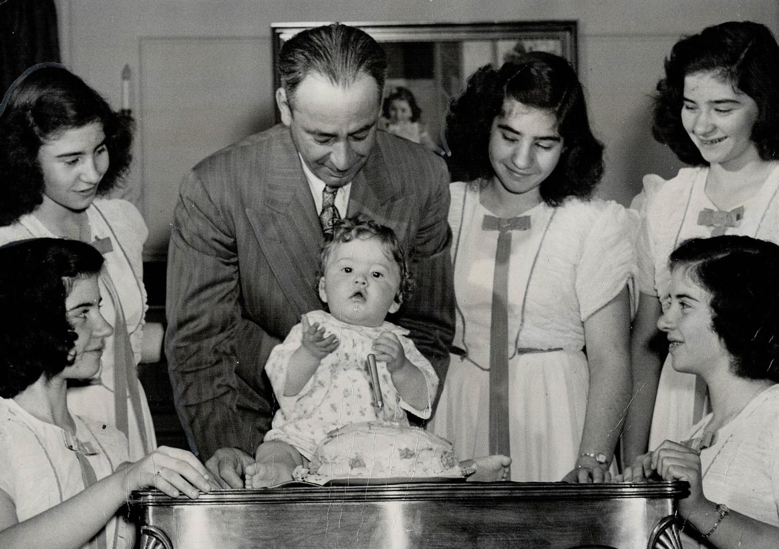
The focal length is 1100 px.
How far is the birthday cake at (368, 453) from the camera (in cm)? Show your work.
Edges: (295, 471), (460, 464)
Real span ≈ 35.7 cm
Span in pixels = √((460 - 295)² + (471 - 464)²) = 165 px
Distance = focal length · real span / span in pixels = 1100 · 35.7 / 165 = 238.0 cm
